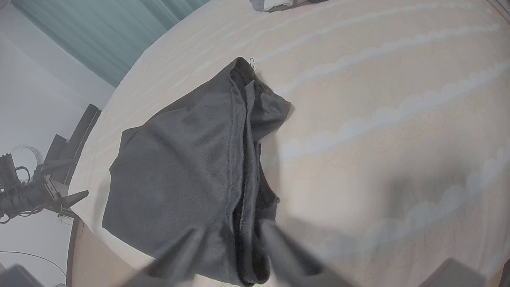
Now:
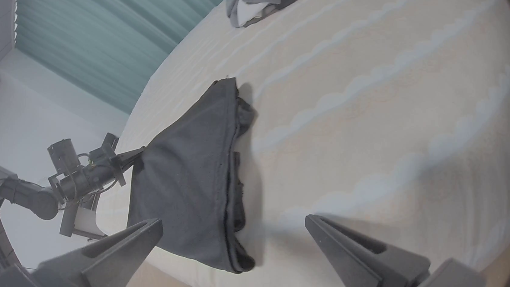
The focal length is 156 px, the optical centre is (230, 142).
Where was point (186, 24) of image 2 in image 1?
[193, 3]
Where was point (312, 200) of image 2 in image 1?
[365, 224]
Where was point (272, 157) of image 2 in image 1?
[316, 167]
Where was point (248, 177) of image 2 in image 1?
[281, 187]
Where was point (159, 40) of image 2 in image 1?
[161, 14]
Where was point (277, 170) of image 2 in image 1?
[323, 185]
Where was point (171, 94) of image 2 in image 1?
[169, 70]
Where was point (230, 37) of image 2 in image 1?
[250, 20]
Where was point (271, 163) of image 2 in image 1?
[314, 175]
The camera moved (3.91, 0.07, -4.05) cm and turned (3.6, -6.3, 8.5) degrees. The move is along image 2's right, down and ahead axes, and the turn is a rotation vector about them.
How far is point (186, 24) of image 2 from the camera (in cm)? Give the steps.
Match in image 1: (193, 3)
Lens distortion: too large to triangulate
Depth by eye: about 131.2 cm
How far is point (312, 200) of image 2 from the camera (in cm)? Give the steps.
Match in image 1: (365, 224)
Lens distortion: too large to triangulate
Depth by eye: about 9.8 cm
